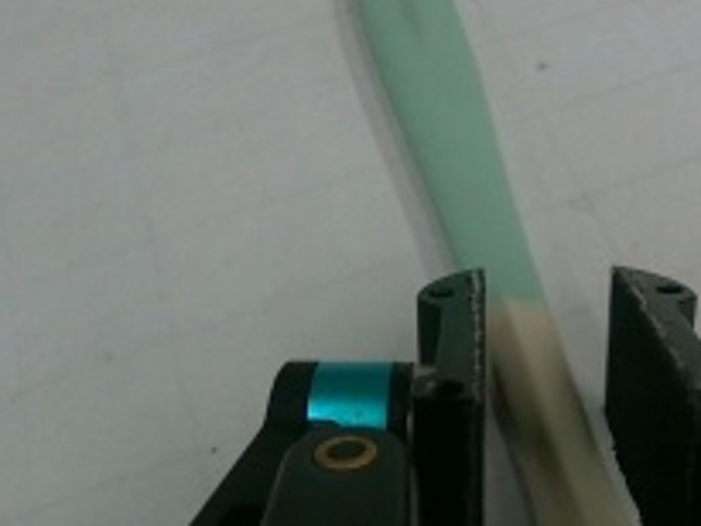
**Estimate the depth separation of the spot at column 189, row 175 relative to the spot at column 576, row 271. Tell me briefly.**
It's 2.3 centimetres deeper.

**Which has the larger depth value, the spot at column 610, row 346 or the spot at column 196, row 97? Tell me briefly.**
the spot at column 196, row 97

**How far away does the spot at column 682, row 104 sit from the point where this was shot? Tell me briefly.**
I'd say 12.7 centimetres.

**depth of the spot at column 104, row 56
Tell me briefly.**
Close to 15.5 centimetres.

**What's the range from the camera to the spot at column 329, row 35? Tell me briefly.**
14.9 centimetres, roughly.

